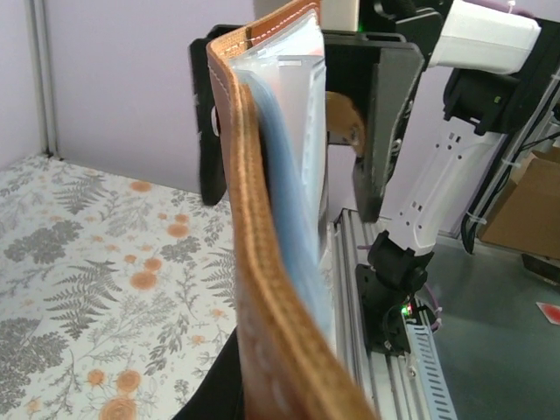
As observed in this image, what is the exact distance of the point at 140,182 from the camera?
0.833 m

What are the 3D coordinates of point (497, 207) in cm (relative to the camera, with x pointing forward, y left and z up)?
(89.4, -50.5, 0.5)

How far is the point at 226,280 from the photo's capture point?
0.641 m

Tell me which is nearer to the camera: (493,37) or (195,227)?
(493,37)

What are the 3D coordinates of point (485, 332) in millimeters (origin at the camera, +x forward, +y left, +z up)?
(671, -358, -215)

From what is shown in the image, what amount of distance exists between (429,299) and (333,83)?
2.072ft

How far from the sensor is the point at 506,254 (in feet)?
3.023

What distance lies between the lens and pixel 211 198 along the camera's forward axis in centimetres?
15.1

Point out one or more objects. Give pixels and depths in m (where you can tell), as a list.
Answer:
- cardboard box (550, 206): 0.875 m
- holder (265, 262)
- sleeves (291, 131)

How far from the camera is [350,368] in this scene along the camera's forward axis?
546 mm

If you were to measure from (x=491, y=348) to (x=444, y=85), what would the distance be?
50.2 cm

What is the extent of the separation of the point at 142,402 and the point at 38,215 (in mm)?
418

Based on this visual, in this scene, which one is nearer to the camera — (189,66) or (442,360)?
(442,360)

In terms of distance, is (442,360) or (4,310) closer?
(4,310)

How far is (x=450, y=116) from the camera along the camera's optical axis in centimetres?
49.6

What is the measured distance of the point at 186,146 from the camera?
0.877m

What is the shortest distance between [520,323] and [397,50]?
729 mm

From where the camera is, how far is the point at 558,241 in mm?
922
